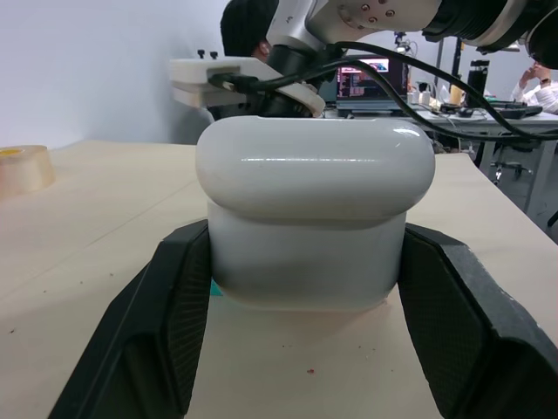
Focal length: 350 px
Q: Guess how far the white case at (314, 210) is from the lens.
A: Depth: 8 centimeters.
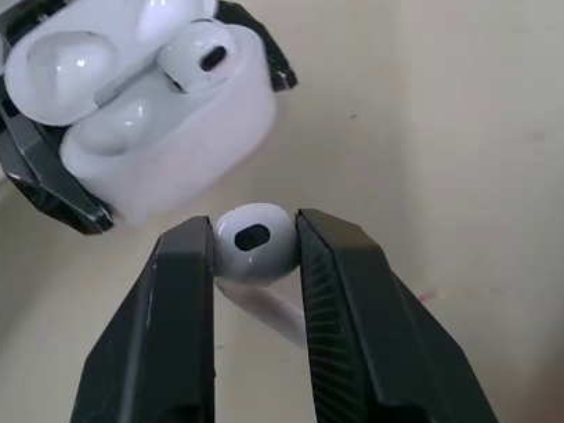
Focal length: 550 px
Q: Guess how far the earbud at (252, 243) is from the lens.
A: Depth: 10 centimeters.
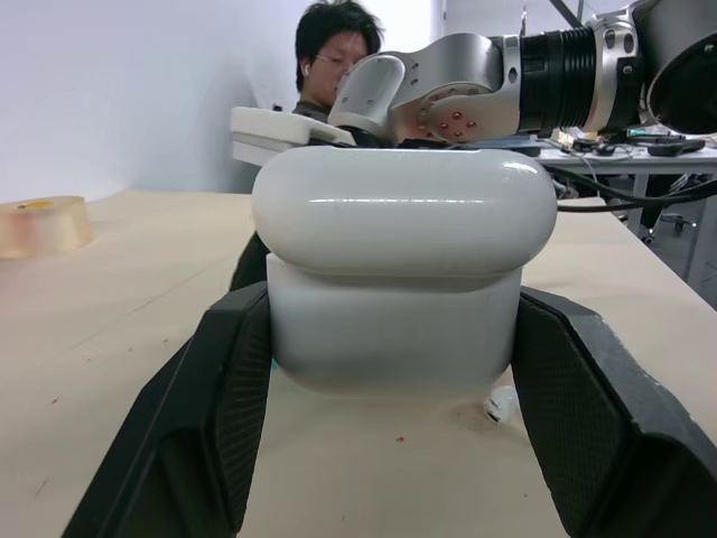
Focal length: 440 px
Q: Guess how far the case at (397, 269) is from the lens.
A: Depth: 8 centimeters.
